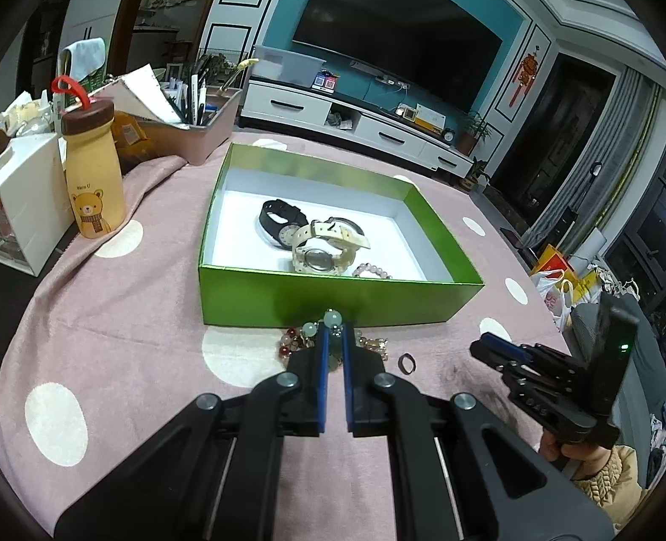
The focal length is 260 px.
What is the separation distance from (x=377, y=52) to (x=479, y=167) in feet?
5.262

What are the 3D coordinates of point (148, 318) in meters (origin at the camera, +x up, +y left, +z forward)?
(-0.042, 0.156, 0.178)

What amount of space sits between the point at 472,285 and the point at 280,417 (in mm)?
238

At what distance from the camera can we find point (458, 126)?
6.637 ft

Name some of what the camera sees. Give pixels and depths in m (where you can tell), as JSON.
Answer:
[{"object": "pale green bead bracelet", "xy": [331, 319]}, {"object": "cream watch", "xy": [320, 248], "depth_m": 0.280}, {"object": "pink bead bracelet", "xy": [373, 270]}, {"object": "yellow bear bottle", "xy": [95, 173]}, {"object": "white container", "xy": [23, 205]}, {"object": "black watch", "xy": [280, 216]}]

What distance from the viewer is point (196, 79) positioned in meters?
0.291

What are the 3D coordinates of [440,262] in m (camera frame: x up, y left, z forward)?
(0.010, -0.140, 0.319)

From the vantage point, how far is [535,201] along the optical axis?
2289mm

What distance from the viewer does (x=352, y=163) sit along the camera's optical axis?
21.05 inches

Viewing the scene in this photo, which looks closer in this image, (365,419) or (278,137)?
(365,419)

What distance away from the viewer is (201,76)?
1.063 feet

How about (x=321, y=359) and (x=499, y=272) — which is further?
(x=499, y=272)

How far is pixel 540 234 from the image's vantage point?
1822mm

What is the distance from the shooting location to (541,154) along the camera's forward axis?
2231mm

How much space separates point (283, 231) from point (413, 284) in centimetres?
14.4

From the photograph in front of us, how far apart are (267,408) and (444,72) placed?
2.482 metres

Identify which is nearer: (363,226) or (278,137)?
(363,226)

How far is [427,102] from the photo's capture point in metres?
1.849
